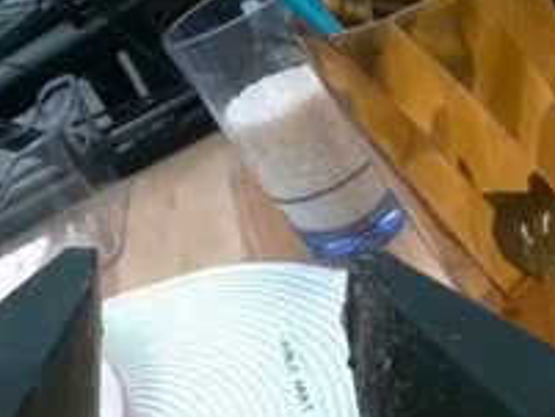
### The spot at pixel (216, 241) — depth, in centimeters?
59.8 cm.

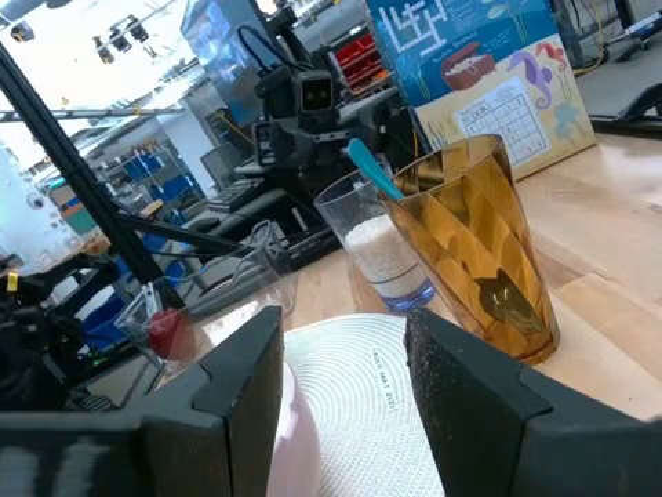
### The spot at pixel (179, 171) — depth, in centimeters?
491.9 cm.

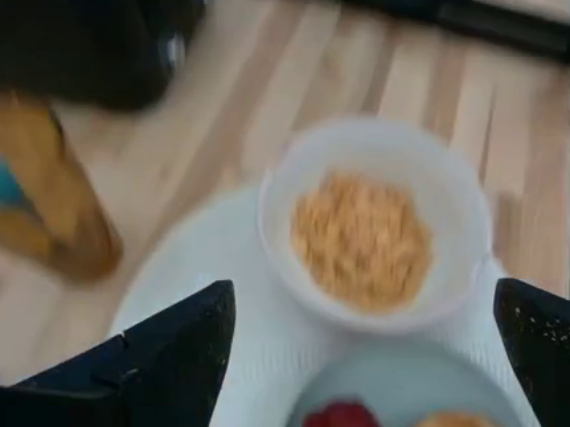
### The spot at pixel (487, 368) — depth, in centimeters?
34.3 cm.

